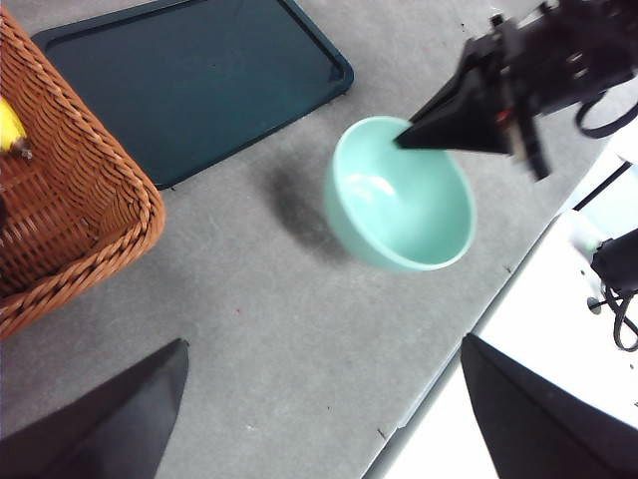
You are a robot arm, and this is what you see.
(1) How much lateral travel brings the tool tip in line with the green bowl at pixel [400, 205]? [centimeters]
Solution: 6.3 centimeters to the right
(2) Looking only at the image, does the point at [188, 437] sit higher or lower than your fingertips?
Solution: lower
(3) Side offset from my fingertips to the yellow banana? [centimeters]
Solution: 19.7 centimeters to the left
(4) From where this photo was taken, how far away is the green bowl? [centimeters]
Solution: 39.5 centimeters
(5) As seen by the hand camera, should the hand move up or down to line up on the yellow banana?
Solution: up
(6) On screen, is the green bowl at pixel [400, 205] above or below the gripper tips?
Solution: above
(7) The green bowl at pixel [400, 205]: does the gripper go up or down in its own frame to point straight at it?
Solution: down
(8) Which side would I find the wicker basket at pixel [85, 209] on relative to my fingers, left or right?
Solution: left
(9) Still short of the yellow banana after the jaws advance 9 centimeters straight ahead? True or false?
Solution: true
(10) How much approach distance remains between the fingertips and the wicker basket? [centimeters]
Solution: 19.4 centimeters
